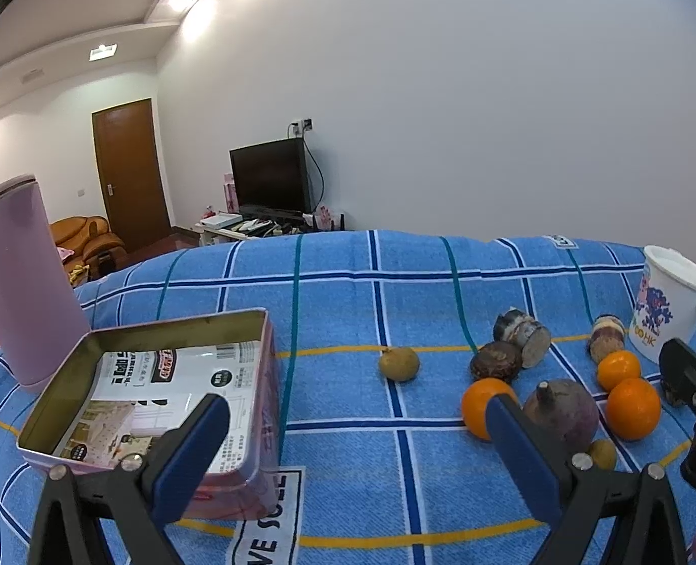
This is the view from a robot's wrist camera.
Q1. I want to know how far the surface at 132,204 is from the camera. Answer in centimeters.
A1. about 328.1 centimeters

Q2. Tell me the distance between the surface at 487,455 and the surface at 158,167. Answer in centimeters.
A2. about 457.0 centimeters

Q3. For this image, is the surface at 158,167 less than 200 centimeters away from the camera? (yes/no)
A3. no

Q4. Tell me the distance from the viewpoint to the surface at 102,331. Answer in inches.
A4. about 8.7 inches

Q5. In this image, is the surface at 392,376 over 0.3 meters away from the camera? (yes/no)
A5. no

